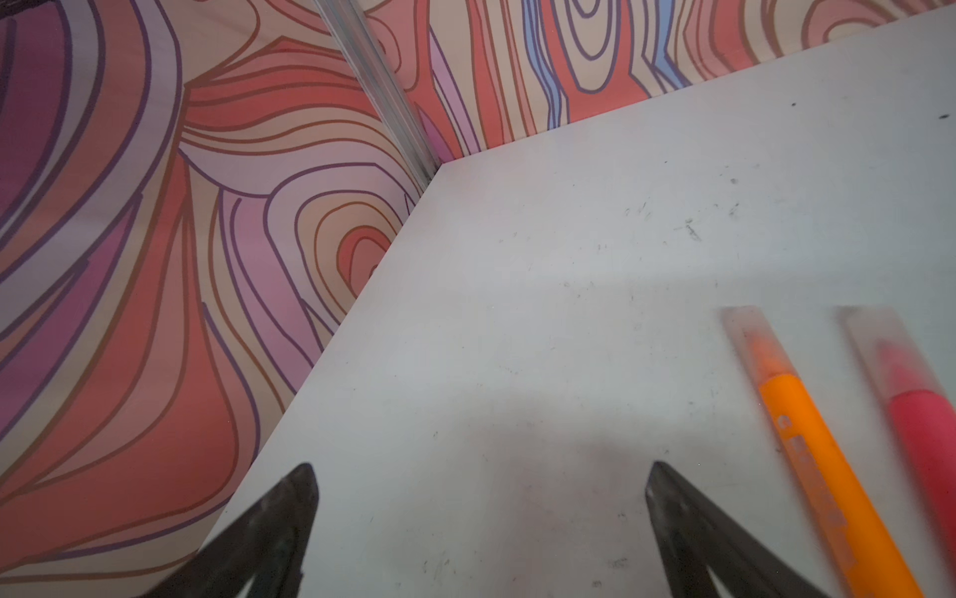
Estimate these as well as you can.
The translucent whitish pen cap @ [752, 335] — real length? Roughly is fine. close to 0.04 m
which one closer to camera, the orange pen or the translucent whitish pen cap @ [752, 335]? the orange pen
